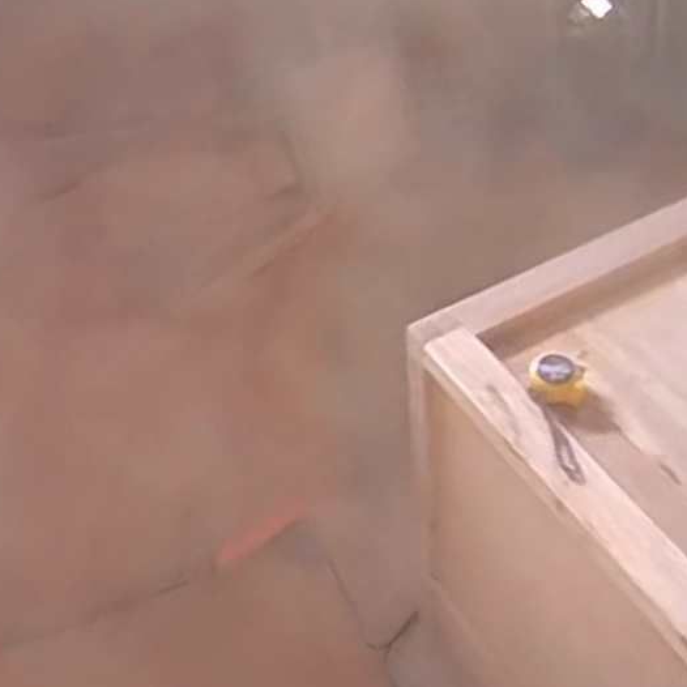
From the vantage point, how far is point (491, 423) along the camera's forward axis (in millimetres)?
1089

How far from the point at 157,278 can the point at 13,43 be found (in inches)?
22.51

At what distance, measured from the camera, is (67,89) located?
233.2 cm

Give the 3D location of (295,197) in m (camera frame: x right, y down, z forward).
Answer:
(-0.116, -0.351, 2.499)

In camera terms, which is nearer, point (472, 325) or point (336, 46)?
point (472, 325)

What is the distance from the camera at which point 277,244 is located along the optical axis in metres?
2.48

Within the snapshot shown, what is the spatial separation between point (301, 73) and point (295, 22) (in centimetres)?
11.7

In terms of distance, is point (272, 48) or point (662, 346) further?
point (272, 48)

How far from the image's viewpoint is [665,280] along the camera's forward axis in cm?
121.7

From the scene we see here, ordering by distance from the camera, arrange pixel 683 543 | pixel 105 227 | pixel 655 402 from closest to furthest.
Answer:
pixel 683 543 < pixel 655 402 < pixel 105 227

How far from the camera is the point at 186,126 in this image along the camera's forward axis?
7.790 feet

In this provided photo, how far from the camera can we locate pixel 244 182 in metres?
2.42

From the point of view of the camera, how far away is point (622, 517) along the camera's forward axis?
0.98 metres

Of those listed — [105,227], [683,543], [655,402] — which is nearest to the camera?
[683,543]

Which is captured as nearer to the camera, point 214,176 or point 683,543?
point 683,543

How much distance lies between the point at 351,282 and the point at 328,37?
2.203 ft

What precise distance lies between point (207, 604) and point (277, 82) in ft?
4.00

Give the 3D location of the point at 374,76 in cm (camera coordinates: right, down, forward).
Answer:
(7.3, -62.3, 243.4)

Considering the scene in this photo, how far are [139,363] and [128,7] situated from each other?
0.78m

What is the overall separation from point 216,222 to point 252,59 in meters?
0.37

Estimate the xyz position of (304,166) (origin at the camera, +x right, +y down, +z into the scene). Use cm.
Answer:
(-9.3, -42.6, 249.6)

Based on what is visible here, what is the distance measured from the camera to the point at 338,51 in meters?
2.36

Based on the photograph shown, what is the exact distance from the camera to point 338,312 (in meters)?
2.75
